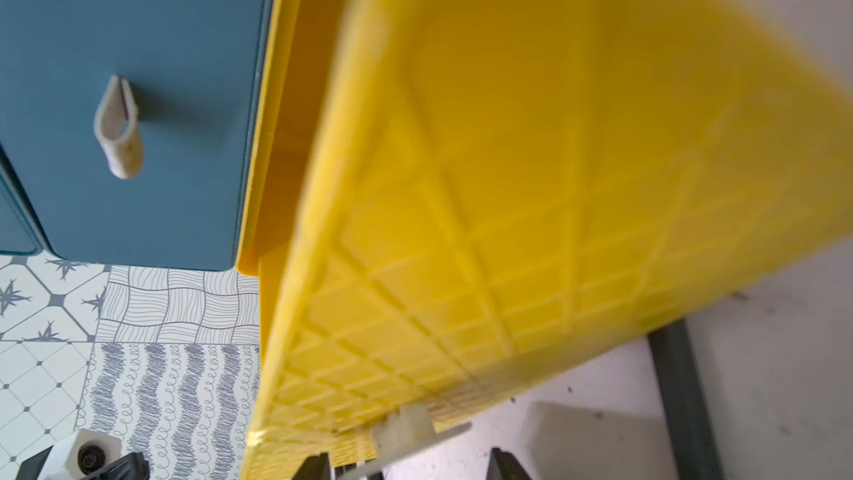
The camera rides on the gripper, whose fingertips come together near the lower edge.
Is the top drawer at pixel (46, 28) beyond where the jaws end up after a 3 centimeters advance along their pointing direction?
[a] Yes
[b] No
a
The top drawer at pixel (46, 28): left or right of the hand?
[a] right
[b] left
b
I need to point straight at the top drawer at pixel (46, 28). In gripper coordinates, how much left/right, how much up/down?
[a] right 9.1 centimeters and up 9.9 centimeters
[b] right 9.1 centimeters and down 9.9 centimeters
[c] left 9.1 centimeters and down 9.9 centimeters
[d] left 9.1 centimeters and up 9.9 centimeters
d
